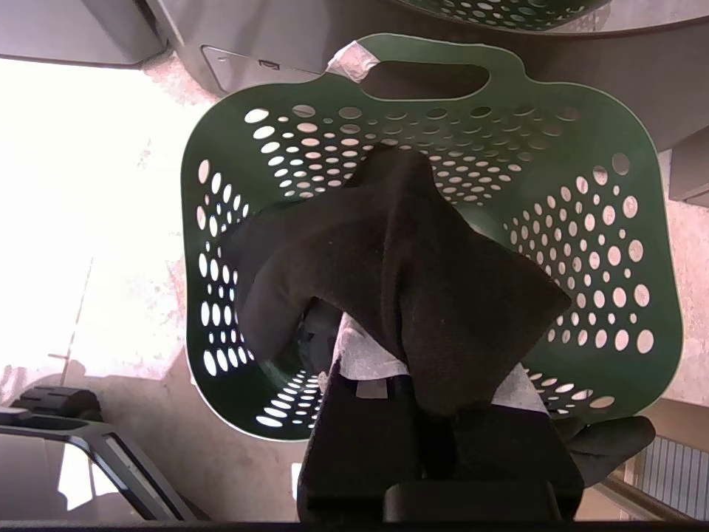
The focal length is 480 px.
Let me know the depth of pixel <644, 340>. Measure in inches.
15.6 in or so.
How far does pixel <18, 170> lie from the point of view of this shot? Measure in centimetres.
Approximately 66.0 cm.
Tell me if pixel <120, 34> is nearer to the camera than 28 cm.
No
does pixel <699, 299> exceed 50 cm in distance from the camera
Yes
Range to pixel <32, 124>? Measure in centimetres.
Estimated at 66.9 cm.
